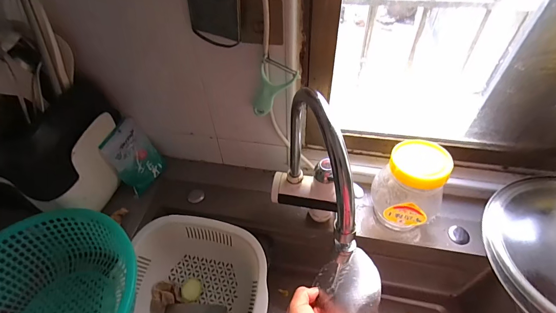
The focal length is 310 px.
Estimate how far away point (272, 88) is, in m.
0.499
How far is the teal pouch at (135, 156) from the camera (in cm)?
65.1
